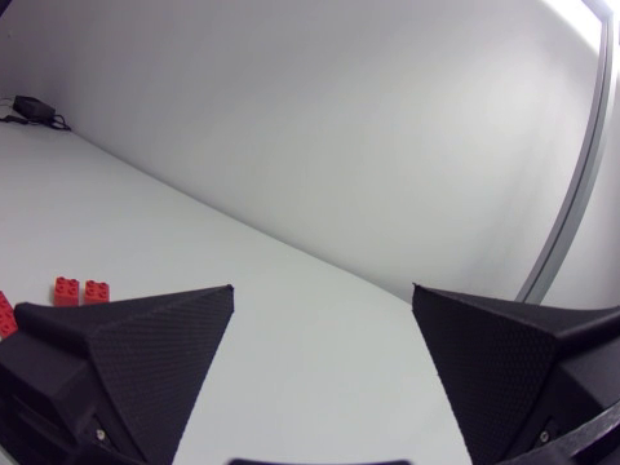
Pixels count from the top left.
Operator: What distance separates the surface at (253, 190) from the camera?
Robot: 30.7in
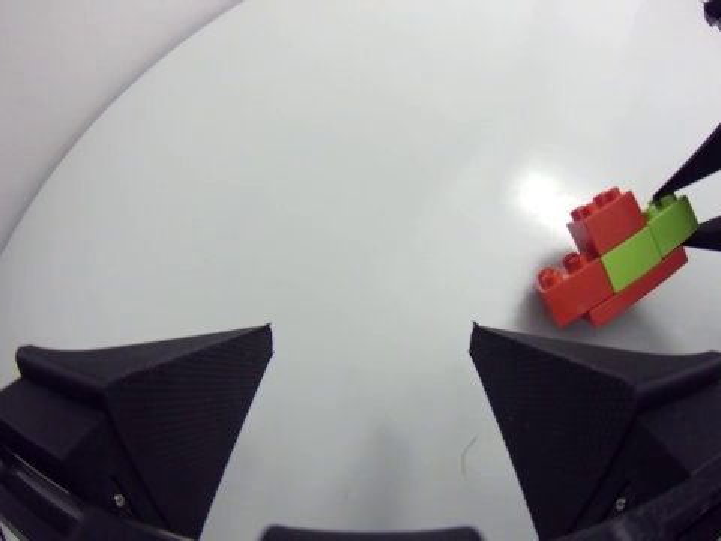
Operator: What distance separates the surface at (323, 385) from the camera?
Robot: 6.7in
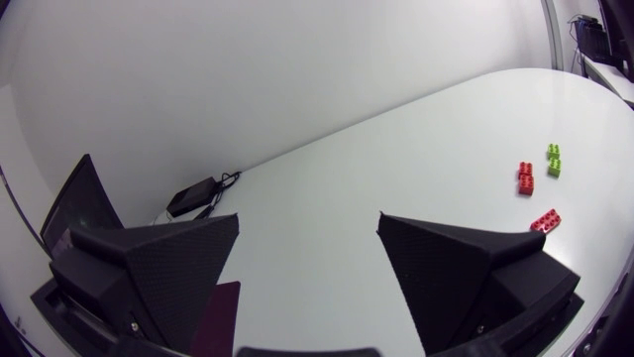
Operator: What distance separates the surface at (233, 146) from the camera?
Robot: 32.9in
